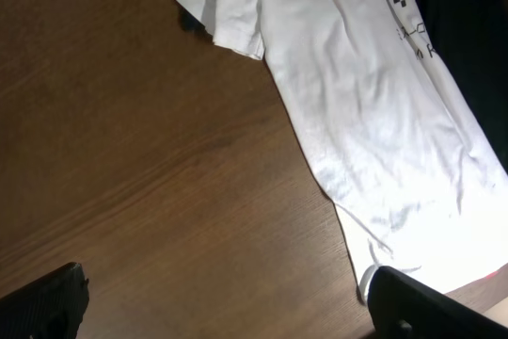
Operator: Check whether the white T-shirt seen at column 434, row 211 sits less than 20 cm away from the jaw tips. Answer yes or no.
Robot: No
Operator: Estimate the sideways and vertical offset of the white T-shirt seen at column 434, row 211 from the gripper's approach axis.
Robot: 25.8 cm right, then 13.6 cm down
